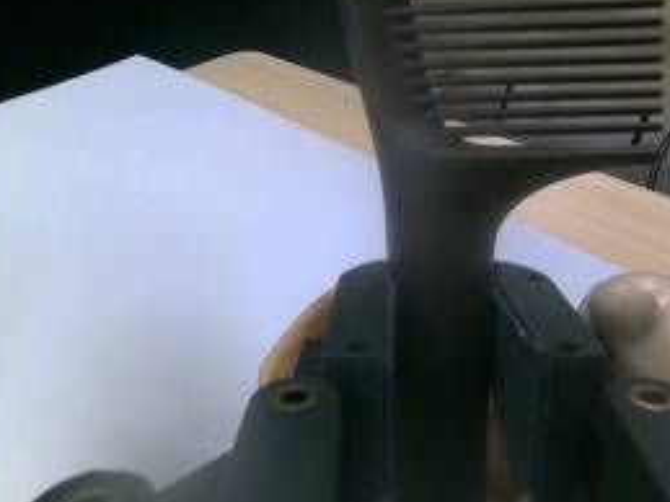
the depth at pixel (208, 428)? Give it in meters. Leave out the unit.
0.19

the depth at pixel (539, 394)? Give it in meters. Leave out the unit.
0.07

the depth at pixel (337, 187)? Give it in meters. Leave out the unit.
0.30

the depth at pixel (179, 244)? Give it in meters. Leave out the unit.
0.27

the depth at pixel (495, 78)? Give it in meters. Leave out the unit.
0.08

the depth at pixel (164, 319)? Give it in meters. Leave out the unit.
0.23

